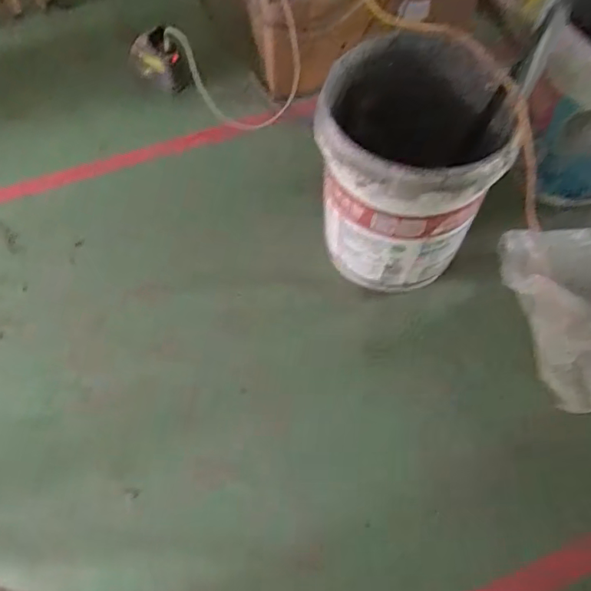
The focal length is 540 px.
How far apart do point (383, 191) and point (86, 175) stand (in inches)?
32.18

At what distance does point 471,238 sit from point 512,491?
489 mm

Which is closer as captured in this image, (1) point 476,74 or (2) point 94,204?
(1) point 476,74

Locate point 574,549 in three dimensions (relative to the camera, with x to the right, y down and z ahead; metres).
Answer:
(0.440, 0.400, 0.848)

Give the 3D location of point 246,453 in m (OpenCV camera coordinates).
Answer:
(-0.081, 0.263, 0.892)

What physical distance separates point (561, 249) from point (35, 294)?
1.09 metres

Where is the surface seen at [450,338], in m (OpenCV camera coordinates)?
(0.293, 0.082, 1.014)

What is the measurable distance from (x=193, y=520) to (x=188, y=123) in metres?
1.02

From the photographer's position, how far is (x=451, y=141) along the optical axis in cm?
101.8

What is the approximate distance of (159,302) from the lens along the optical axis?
1.11 metres

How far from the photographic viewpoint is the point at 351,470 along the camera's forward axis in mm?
893

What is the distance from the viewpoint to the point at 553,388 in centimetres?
98.0

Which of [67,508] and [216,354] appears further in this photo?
[216,354]

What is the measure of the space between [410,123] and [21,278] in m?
0.83

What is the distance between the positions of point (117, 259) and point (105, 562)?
0.61m

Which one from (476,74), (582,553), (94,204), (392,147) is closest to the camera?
(582,553)

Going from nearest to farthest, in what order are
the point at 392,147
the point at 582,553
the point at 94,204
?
1. the point at 582,553
2. the point at 392,147
3. the point at 94,204

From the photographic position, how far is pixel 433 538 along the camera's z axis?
87.8 centimetres

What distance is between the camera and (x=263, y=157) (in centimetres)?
123.3

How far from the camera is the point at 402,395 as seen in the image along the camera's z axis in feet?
2.95

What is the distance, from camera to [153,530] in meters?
0.85

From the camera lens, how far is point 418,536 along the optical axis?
0.88 metres
